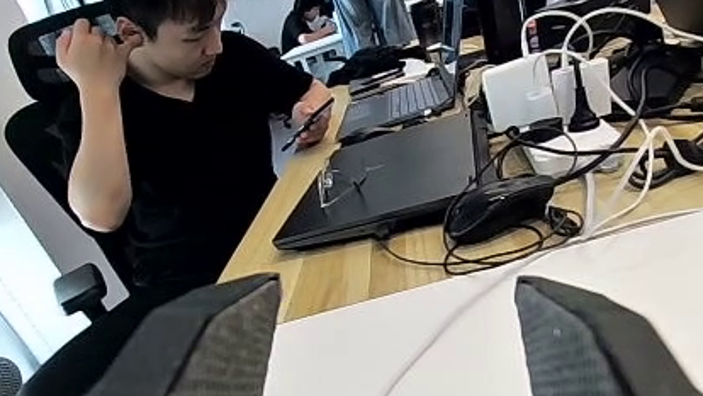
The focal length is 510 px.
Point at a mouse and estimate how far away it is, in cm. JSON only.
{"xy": [501, 206], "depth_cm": 42.6}
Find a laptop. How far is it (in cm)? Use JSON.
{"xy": [430, 96], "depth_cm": 82.7}
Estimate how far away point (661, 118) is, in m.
0.501
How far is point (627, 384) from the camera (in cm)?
6.2
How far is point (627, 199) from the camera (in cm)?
39.4
